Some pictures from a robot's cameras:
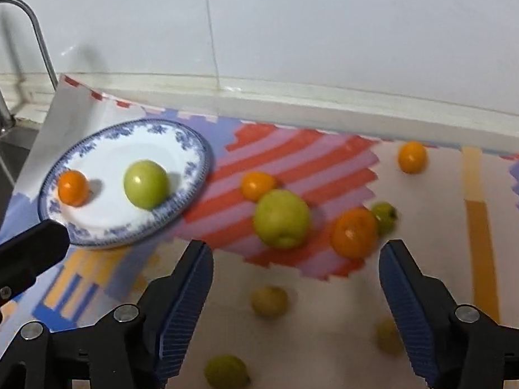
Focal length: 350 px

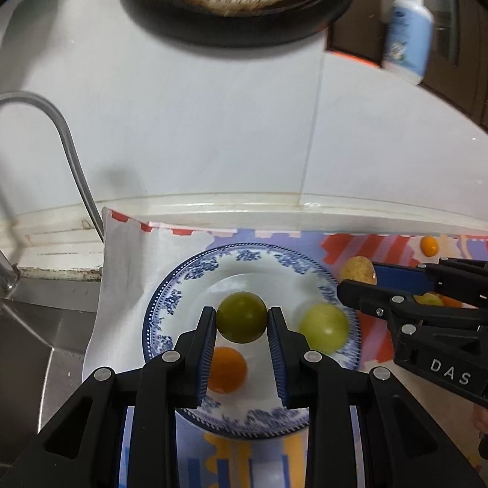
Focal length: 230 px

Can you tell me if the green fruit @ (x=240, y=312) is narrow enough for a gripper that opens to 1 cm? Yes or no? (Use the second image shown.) No
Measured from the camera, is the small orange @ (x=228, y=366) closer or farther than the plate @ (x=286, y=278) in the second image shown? Closer
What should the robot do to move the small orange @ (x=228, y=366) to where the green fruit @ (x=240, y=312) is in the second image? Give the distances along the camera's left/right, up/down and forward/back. Right: 1.0 cm, up: 5.8 cm and back: 5.3 cm
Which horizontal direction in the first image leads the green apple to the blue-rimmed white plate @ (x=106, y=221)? Left
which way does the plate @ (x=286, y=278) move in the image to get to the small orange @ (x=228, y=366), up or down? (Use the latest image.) Down
